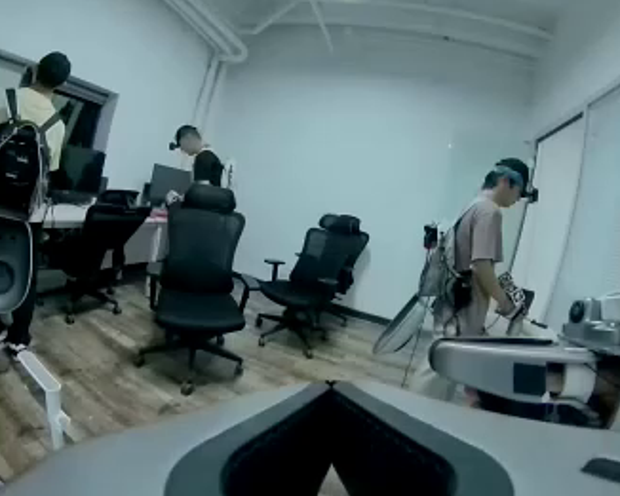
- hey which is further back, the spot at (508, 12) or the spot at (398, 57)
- the spot at (398, 57)
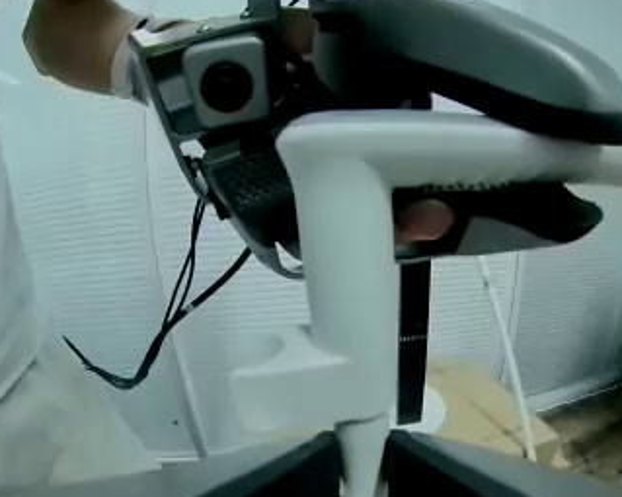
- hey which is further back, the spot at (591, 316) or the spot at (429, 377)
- the spot at (591, 316)
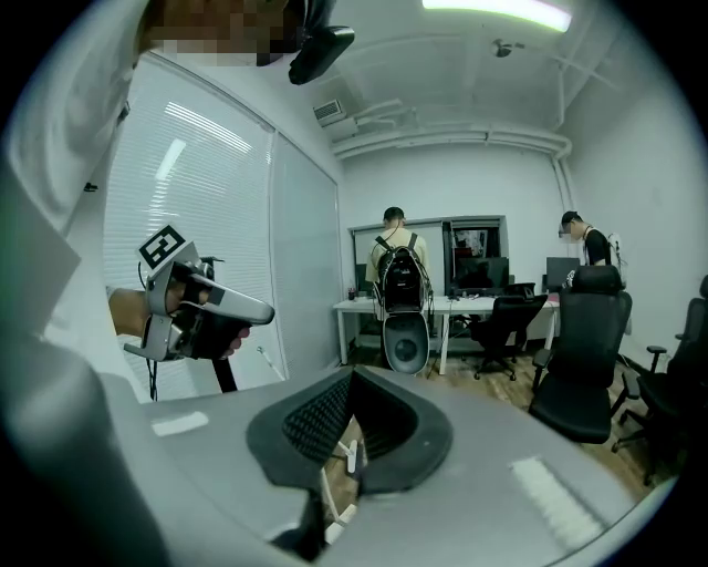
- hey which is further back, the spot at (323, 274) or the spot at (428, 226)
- the spot at (428, 226)
